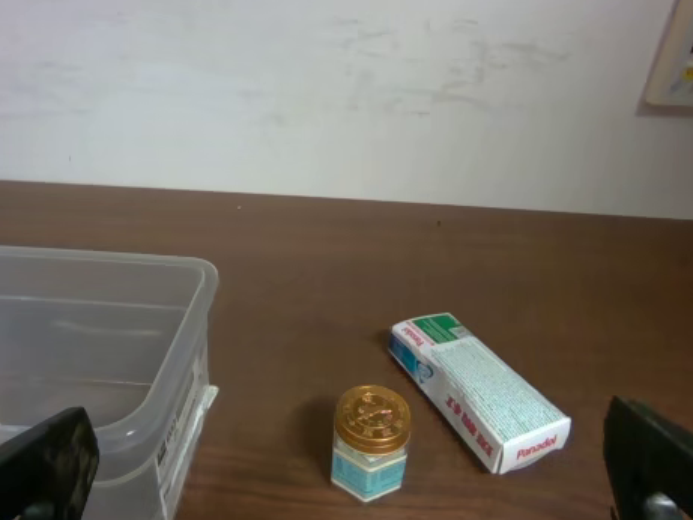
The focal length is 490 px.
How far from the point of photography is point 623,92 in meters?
0.56

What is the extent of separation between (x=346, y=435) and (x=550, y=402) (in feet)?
0.48

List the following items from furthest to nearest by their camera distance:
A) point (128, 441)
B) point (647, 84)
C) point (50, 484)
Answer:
point (647, 84) > point (128, 441) > point (50, 484)

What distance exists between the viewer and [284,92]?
558mm

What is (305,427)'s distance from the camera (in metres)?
0.31

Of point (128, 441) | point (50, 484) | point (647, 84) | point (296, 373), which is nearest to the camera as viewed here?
point (50, 484)

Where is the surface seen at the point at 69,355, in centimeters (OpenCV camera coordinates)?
(-18.0, 6.2, 31.0)

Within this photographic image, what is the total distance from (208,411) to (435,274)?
25.8 cm

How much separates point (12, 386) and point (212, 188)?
1.168ft

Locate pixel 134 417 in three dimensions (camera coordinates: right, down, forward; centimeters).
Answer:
(-8.1, 6.0, 18.3)

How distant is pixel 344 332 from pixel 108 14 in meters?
0.43

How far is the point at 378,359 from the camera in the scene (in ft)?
1.21

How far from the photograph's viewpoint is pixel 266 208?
590mm

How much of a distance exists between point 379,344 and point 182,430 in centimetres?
17.8

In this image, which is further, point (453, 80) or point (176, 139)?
point (176, 139)

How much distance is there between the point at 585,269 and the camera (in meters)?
0.51

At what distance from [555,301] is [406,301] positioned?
0.456ft

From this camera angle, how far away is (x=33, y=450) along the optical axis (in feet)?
0.24

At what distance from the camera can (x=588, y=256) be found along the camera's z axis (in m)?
0.53

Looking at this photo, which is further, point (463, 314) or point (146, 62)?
point (146, 62)

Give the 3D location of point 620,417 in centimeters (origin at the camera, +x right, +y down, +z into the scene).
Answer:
(4.8, 2.7, 8.7)

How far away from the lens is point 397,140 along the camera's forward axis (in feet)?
1.93

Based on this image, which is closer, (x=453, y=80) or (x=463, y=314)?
(x=463, y=314)
